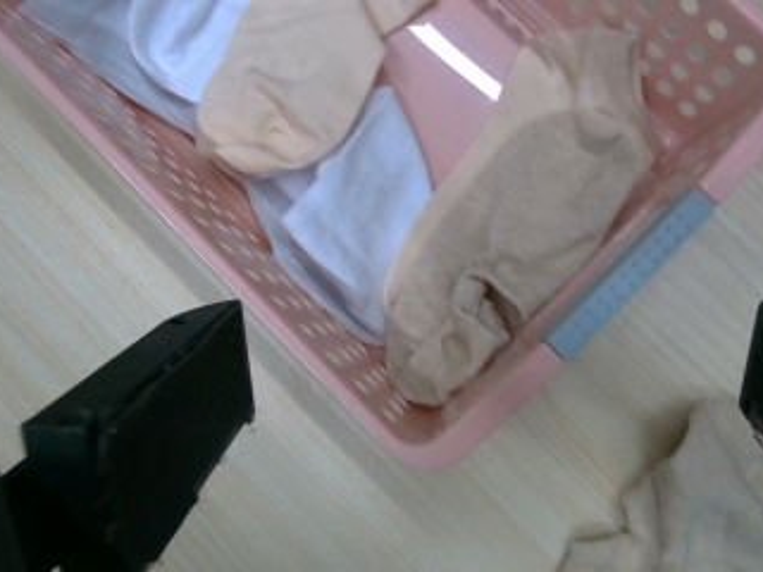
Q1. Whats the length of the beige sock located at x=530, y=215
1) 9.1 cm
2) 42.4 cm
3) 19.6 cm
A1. 3) 19.6 cm

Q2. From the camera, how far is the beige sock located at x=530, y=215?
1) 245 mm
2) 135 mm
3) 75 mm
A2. 1) 245 mm

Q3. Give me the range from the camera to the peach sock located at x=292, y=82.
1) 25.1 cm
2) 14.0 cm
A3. 1) 25.1 cm

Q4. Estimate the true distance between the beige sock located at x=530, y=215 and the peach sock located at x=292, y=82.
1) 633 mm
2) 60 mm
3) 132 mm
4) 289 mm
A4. 3) 132 mm

